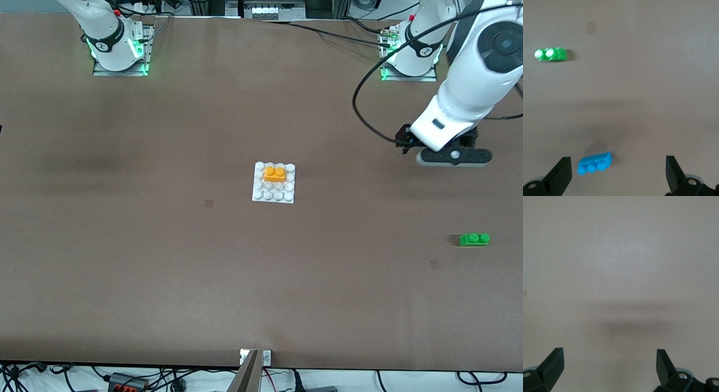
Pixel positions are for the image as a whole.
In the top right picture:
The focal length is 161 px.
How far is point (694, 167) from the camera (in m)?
0.49
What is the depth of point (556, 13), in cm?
45.2
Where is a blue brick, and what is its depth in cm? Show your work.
Pixel: (594, 163)
Opposite edges: (577, 167), (612, 159)
Size in pixels = sqrt((612 - 577)^2 + (167 - 159)^2) = 36 px
Physical size ≈ 10.6 cm
Depth = focal length * physical size / size in pixels = 161 * 10.6 / 36 = 47.4 cm
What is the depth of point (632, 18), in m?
0.43
